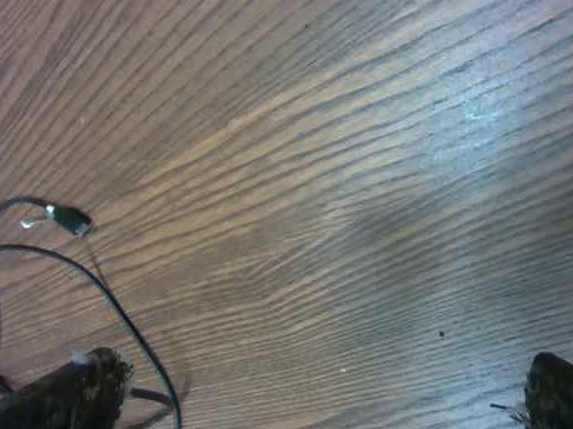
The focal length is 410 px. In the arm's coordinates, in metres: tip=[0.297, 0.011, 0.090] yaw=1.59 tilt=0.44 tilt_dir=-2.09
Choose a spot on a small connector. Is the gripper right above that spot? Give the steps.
Small connector: at (64, 214)
Spot straight below the gripper: (414, 256)
Error right in the image ≈ -0.237 m
Error up in the image ≈ 0.003 m
Image right, in the arm's axes = (cos(yaw), sin(yaw)) = (cos(1.59), sin(1.59)) = (-0.019, 1.000)
Image up, in the arm's axes = (-sin(yaw), cos(yaw)) = (-1.000, -0.019)
Move = error right × image right + error up × image up = -0.237 × (-0.019, 1.000) + 0.003 × (-1.000, -0.019) = (0.002, -0.237) m
Goal = tip + move = (0.297, 0.011) + (0.002, -0.237) = (0.299, -0.226) m
Distance to move = √(0.002² + (-0.237)²) = 0.237 m
Lined up (within 0.02 m)? 0.237 ≥ 0.02, so no
